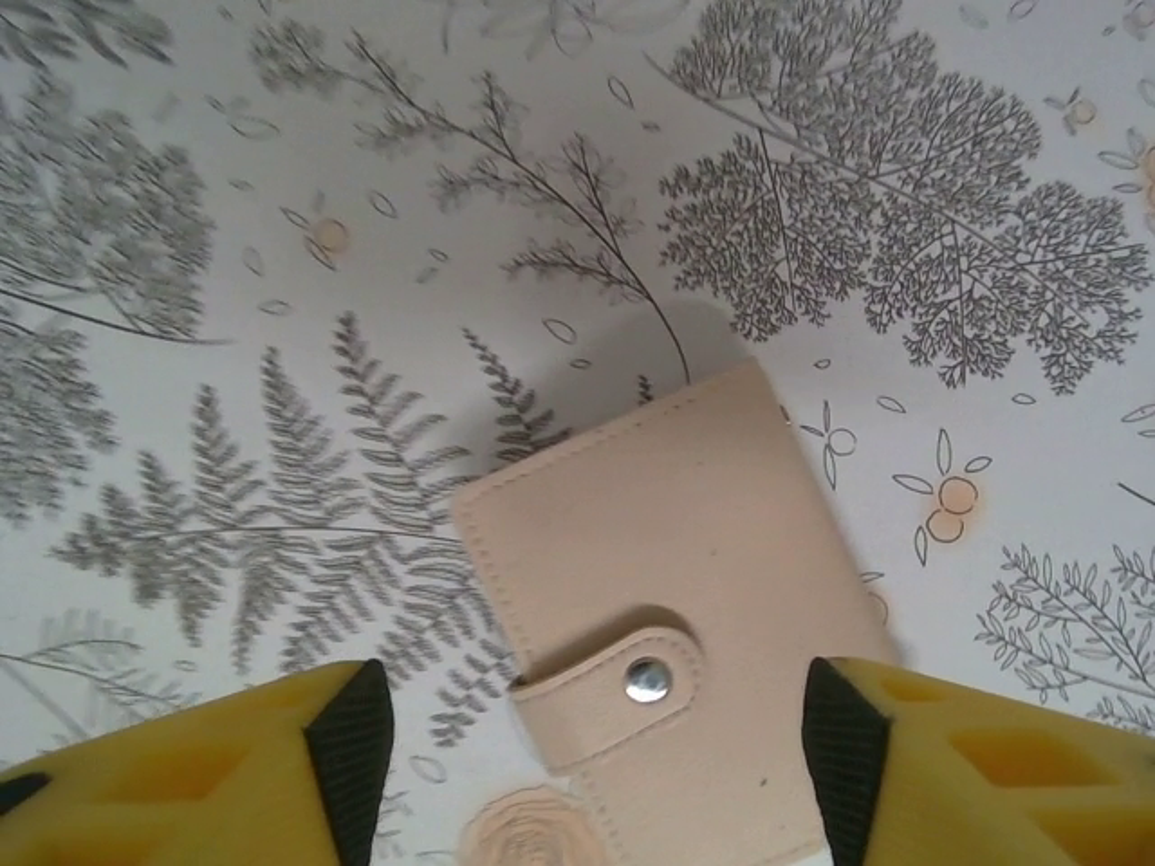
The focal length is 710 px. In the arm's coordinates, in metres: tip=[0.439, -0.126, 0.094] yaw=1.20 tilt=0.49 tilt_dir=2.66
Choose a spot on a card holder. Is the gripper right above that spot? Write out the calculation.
Card holder: pixel (684, 560)
Where the gripper would land: (579, 604)
Gap right in the picture ≈ 0.022 m
Gap up in the picture ≈ 0.009 m
Picture right, in the arm's axes = (cos(yaw), sin(yaw)) = (cos(1.20), sin(1.20)) = (0.362, 0.932)
Picture up, in the arm's axes = (-sin(yaw), cos(yaw)) = (-0.932, 0.362)
Move = gap right × picture right + gap up × picture up = 0.022 × (0.362, 0.932) + 0.009 × (-0.932, 0.362) = (0.000, 0.024) m
Goal = tip + move = (0.439, -0.126) + (0.000, 0.024) = (0.439, -0.102) m
Distance to move = √(0.000² + 0.024²) = 0.024 m
Lined up (within 0.02 m)? 0.024 ≥ 0.02, so no
